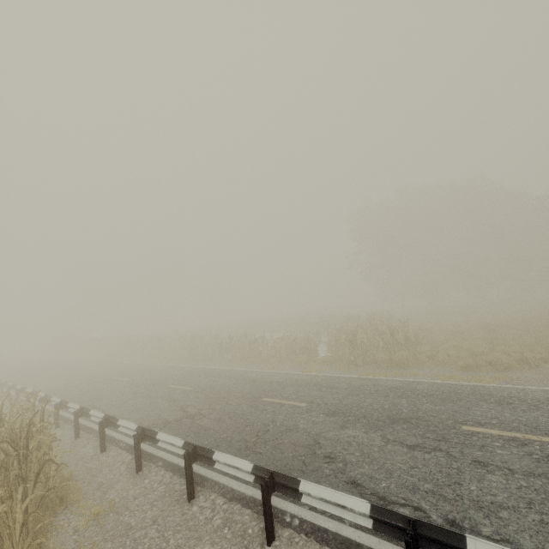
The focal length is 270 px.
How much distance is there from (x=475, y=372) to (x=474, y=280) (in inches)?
1102

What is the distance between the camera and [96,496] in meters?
5.82

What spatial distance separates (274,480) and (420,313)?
30.0m

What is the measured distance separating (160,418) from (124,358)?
69.3 feet

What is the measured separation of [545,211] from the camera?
31.0 m

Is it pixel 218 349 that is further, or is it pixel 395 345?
pixel 218 349

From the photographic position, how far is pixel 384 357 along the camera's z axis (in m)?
12.3

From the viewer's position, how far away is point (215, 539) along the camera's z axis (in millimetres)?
4336

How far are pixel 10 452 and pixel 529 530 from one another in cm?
874

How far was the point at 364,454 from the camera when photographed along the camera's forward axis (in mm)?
5691

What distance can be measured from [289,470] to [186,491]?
2.12 m

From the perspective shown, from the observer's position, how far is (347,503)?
3643 mm

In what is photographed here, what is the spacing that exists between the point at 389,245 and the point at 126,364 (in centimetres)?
3165

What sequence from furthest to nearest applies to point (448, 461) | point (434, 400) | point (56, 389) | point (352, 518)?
point (56, 389) > point (434, 400) > point (448, 461) > point (352, 518)

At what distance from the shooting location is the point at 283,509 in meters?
4.61

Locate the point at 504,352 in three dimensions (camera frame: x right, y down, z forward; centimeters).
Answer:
(1032, 352, 1230)

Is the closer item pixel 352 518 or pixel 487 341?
pixel 352 518

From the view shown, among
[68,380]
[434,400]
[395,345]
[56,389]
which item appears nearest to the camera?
[434,400]

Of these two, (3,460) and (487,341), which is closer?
(3,460)
